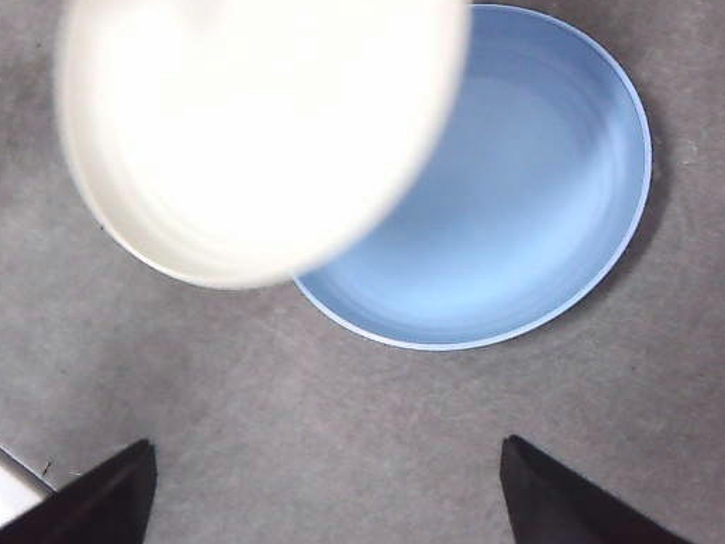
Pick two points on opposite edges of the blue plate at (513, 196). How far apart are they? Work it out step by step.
True size ≈ 18.3 cm
Edge pixels: (407, 347), (601, 48)
Size in the image = √((601 - 407)² + (347 - 48)²) = 356 px
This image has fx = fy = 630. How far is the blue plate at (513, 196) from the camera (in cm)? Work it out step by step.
Distance = focal length × true size / size in the image = 630 × 18.3 / 356 = 32.4 cm
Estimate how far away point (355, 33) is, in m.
0.269
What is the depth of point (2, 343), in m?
0.421
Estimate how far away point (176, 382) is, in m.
0.376
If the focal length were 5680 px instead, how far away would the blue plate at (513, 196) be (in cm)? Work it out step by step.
Distance = focal length × true size / size in the image = 5680 × 18.3 / 356 = 292.0 cm
